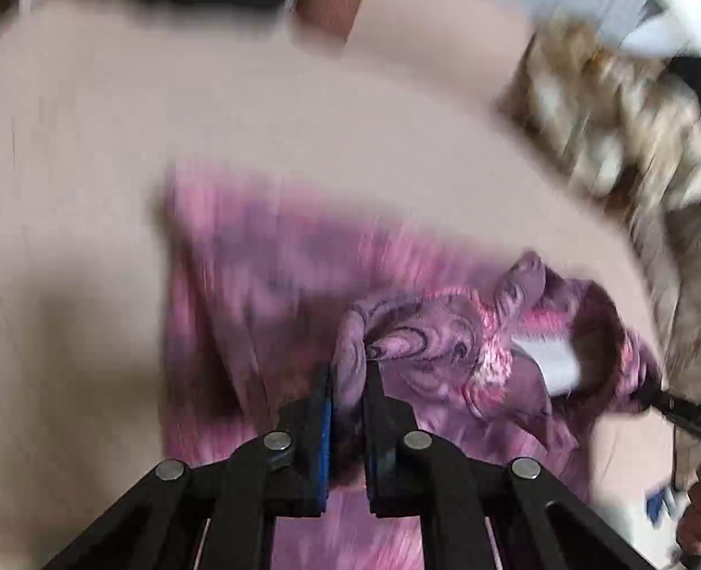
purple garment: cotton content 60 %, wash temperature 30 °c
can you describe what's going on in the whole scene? a black two-jaw gripper is holding a bunched-up part of a purple and pink patterned garment, with the rest spread on a beige surface. another dark gripper seems to be holding the fabric over on the right. there's a furry-looking cream and brown heap at the upper right, and much of the picture is blurry.
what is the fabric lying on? a plain beige surface
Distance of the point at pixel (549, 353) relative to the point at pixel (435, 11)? about 0.567 m
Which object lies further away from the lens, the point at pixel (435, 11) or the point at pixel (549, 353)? the point at pixel (435, 11)
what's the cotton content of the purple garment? the purple garment's cotton content is 60 %.
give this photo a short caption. a black gripper pinches a purple and pink patterned garment over a beige surface.
